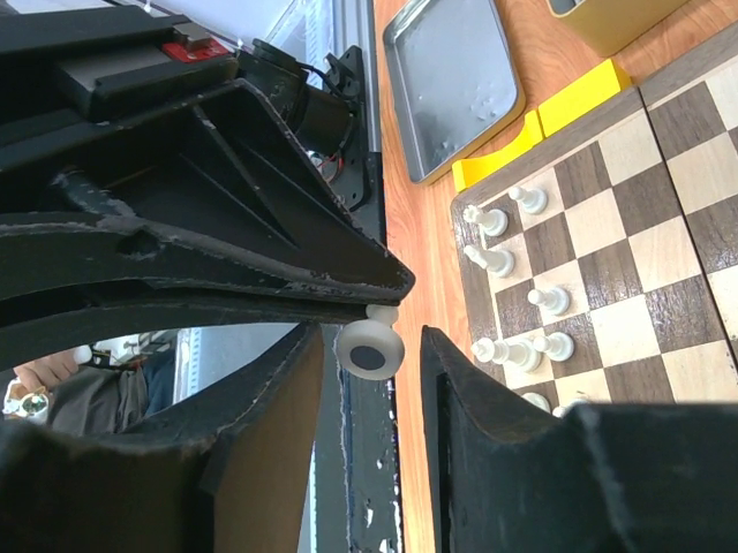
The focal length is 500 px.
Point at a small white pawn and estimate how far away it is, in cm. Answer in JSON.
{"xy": [490, 219], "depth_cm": 32.0}
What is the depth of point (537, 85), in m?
0.352
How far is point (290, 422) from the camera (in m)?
0.106
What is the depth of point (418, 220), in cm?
42.8
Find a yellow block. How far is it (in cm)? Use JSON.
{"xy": [471, 169], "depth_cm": 36.2}
